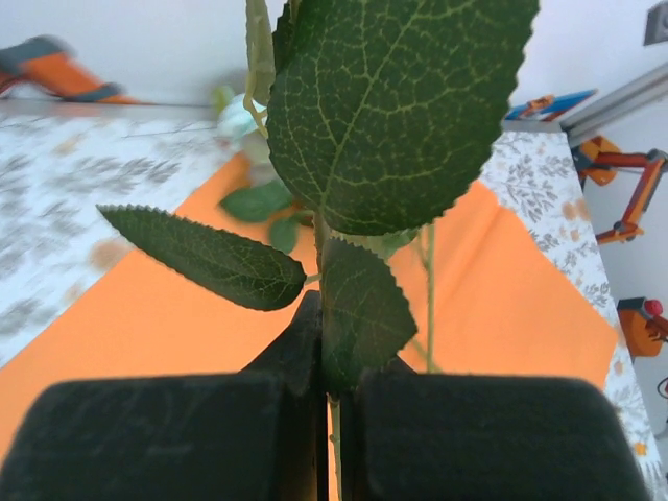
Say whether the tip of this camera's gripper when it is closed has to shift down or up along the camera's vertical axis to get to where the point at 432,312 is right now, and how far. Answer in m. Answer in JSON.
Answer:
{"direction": "down", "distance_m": 0.050}

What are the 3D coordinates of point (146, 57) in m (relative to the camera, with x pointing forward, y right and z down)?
(0.349, -0.158, -0.167)

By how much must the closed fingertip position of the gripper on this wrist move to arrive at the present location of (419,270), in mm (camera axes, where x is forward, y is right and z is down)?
(322, 101, 4)

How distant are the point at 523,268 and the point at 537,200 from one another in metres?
0.112

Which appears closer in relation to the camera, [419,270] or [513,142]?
[419,270]

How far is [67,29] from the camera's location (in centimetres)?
30.4

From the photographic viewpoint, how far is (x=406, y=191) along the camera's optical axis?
0.082m

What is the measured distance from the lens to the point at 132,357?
1.102 ft

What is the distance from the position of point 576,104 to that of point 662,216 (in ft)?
0.693

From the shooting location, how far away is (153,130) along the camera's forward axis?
0.385 meters

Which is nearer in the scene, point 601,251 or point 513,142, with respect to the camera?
point 513,142

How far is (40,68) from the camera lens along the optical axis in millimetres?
335

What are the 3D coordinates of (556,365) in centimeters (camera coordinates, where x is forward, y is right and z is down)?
(53.2, 29.8, 15.0)

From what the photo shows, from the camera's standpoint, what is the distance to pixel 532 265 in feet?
1.819

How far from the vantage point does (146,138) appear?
0.380 meters

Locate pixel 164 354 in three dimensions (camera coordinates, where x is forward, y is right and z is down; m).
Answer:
(0.346, -0.141, 0.088)

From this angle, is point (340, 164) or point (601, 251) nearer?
point (340, 164)

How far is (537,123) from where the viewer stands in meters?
0.658

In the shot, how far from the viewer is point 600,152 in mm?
669

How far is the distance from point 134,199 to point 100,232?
40 millimetres

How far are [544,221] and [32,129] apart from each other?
0.613 m

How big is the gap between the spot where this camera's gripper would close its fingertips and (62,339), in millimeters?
277

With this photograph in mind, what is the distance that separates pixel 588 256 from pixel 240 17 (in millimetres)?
574

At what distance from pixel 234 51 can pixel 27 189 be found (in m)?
0.210

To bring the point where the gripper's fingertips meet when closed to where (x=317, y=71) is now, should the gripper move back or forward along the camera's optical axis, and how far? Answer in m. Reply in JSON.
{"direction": "back", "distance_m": 0.061}

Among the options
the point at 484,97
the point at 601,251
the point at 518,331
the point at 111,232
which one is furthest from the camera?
the point at 601,251

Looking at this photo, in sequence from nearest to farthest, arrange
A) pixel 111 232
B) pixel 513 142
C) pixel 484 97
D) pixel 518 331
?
1. pixel 484 97
2. pixel 111 232
3. pixel 518 331
4. pixel 513 142
